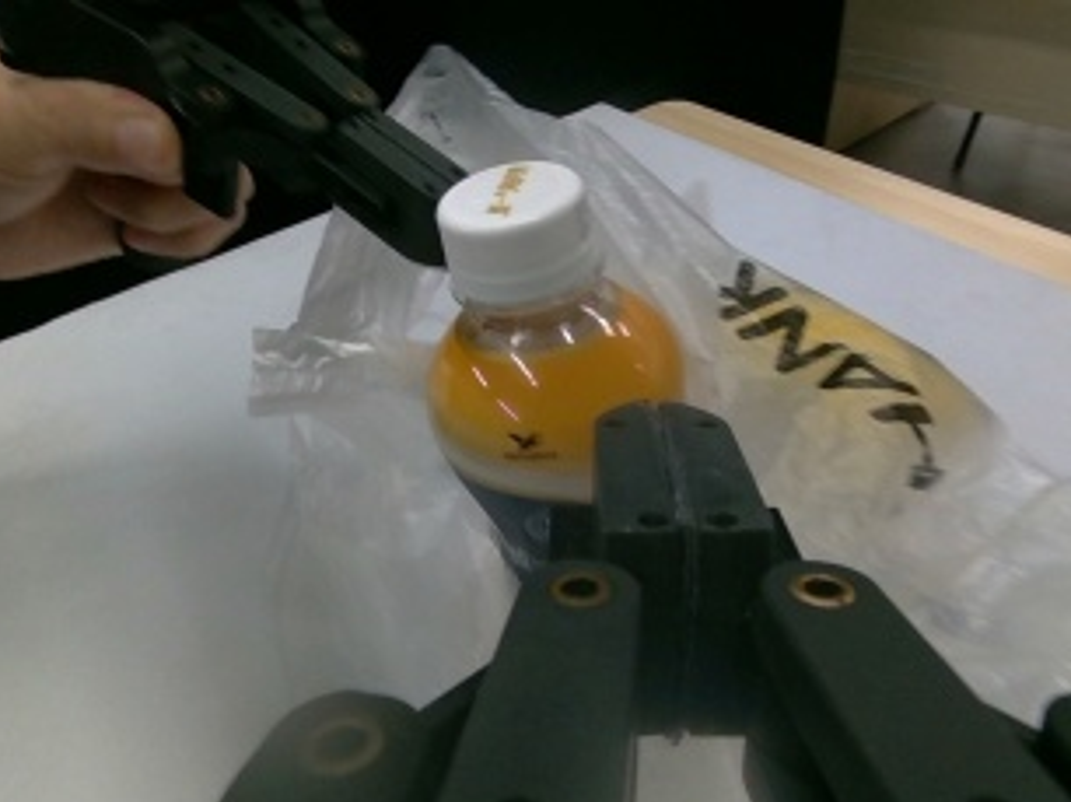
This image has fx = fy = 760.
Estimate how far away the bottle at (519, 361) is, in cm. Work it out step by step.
Physical span ≈ 5.1 cm
Edge pixels: (432, 413), (635, 294)
Apparent span = √((635 − 432)² + (413 − 294)²) = 235 px
Distance from the camera = focal length × physical span / apparent span = 760 × 5.1 / 235 = 16.5 cm
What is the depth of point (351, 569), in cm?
29.8
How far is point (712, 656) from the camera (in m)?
0.079
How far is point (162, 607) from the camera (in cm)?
30.0
